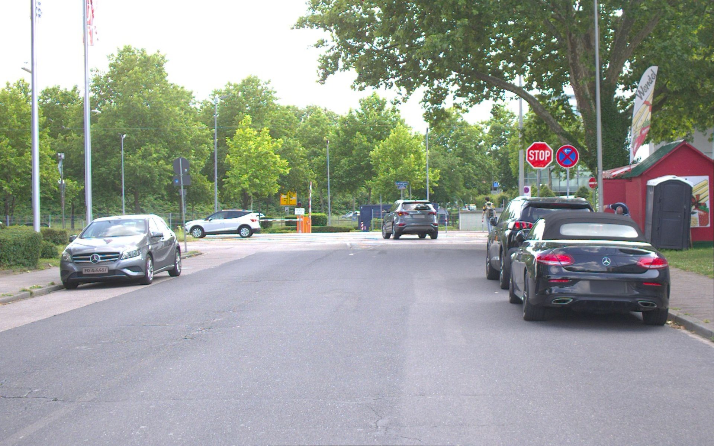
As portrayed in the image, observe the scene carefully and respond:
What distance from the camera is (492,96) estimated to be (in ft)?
157

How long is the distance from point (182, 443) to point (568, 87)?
1634 inches

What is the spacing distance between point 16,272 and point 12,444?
69.8ft

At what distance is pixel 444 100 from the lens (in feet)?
162

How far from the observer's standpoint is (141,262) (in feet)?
83.1

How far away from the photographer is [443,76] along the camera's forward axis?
47701mm

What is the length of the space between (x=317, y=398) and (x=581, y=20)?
32.3 metres

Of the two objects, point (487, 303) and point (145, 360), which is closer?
point (145, 360)

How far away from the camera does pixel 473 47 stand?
138 ft

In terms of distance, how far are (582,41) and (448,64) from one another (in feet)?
21.0

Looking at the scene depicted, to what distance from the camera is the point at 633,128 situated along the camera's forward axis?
146 feet

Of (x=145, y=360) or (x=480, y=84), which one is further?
(x=480, y=84)

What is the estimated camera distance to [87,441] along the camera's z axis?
8.26 metres

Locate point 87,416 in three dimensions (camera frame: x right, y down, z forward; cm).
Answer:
(-194, 143, 926)

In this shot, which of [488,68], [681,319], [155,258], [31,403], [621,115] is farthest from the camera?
[488,68]

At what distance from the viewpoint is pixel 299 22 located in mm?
46916

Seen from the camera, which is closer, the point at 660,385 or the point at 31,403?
the point at 31,403

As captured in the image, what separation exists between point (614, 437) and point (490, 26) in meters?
33.8

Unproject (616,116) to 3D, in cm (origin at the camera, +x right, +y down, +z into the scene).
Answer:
(912, -354, 4429)

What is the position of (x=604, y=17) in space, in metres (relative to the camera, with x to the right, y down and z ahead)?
(8.75, -7.01, 44.64)

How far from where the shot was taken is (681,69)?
4395 cm

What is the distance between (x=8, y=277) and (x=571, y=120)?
79.4 feet

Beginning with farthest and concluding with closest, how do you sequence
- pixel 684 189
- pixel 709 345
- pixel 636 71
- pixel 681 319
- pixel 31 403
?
pixel 636 71 → pixel 684 189 → pixel 681 319 → pixel 709 345 → pixel 31 403
